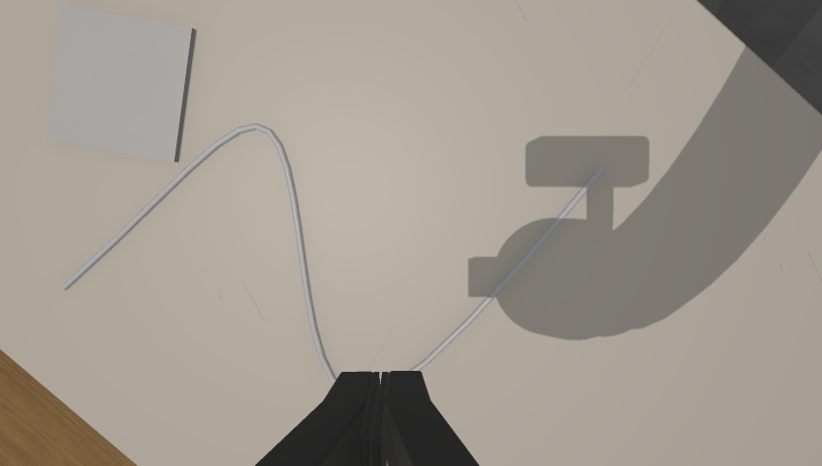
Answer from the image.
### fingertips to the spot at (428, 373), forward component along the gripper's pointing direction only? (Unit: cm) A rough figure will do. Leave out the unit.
25

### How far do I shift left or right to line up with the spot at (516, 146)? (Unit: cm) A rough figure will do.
8 right

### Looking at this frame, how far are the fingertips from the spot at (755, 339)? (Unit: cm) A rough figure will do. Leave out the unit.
35

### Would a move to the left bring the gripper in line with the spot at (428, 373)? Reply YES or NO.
NO

